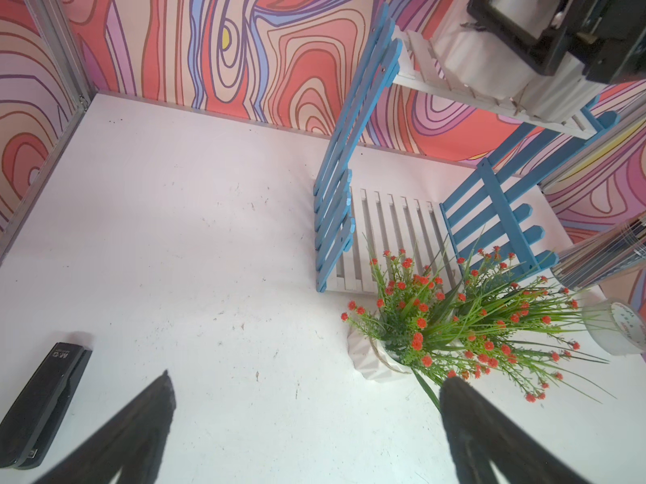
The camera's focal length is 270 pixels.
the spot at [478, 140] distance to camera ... 29 in
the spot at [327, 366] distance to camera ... 15 in
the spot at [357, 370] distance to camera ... 15 in
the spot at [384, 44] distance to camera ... 11 in
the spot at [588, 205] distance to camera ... 30 in
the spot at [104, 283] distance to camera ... 13 in
